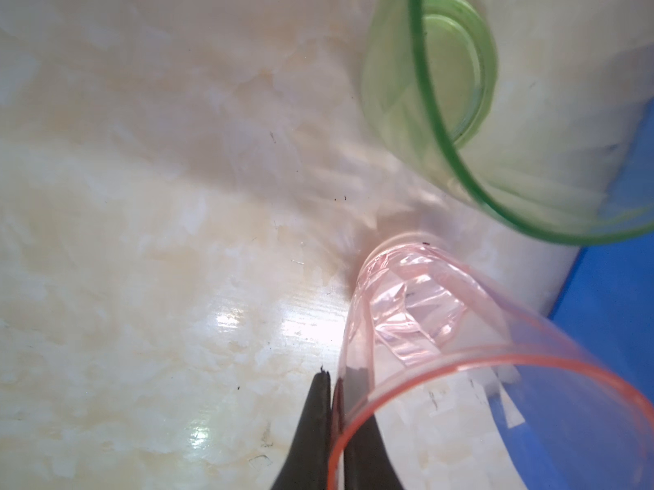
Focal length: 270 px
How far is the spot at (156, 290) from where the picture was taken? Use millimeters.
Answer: 146 mm
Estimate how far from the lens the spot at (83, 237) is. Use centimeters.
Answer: 13.4 cm
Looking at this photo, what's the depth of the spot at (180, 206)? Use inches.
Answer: 5.3 in
